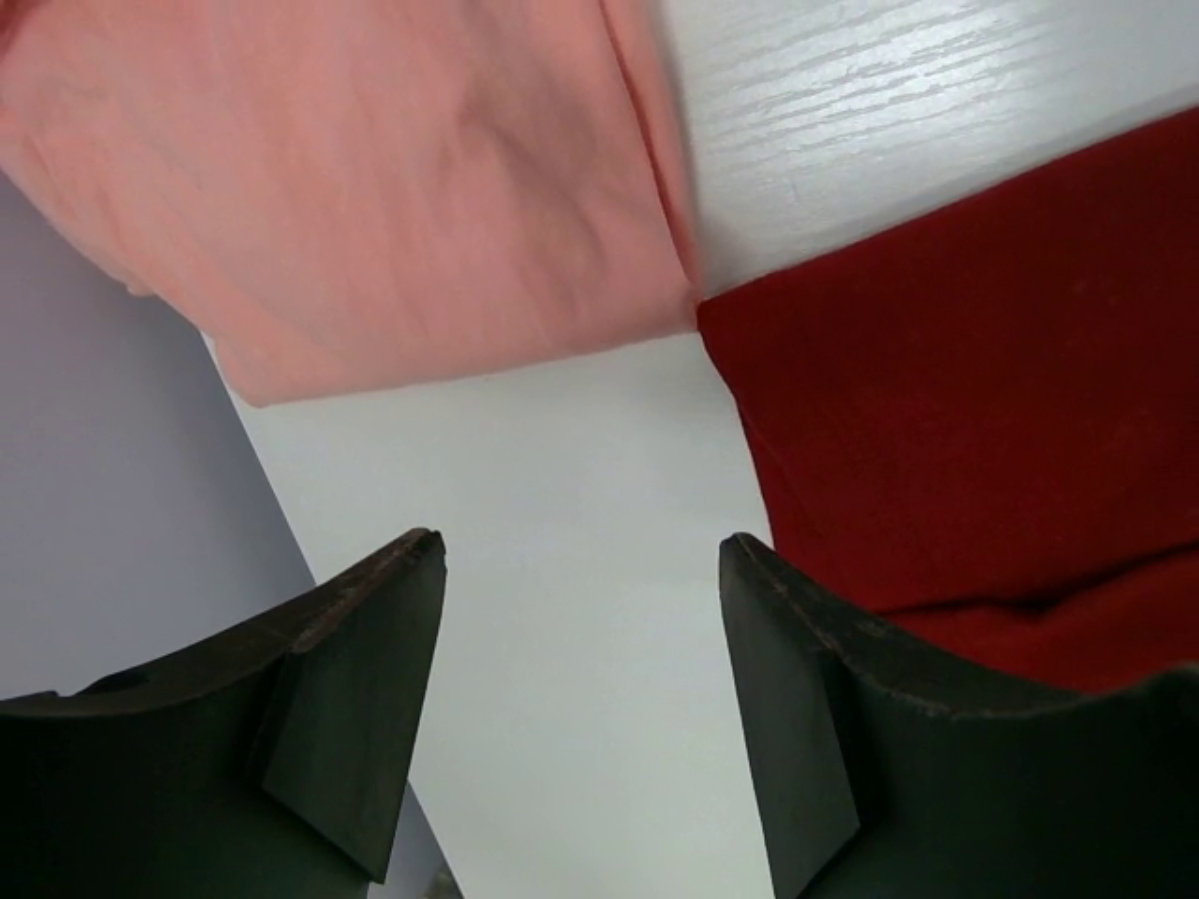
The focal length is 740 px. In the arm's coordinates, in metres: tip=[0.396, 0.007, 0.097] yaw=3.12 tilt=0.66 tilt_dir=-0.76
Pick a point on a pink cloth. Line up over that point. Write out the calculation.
Pink cloth: pixel (381, 191)
Spot straight below the gripper: (722, 409)
Offset right in the image ≈ -0.080 m
Offset up in the image ≈ 0.060 m
Image right, in the arm's axes = (cos(yaw), sin(yaw)) = (cos(3.12), sin(3.12)) = (-1.000, 0.022)
Image up, in the arm's axes = (-sin(yaw), cos(yaw)) = (-0.022, -1.000)
Move = offset right × image right + offset up × image up = -0.080 × (-1.000, 0.022) + 0.060 × (-0.022, -1.000) = (0.079, -0.062) m
New position = tip + move = (0.396, 0.007) + (0.079, -0.062) = (0.475, -0.055) m
Length of the move = √(0.079² + (-0.062)²) = 0.100 m
Lined up before the move (within 0.02 m)? 0.100 ≥ 0.02, so no
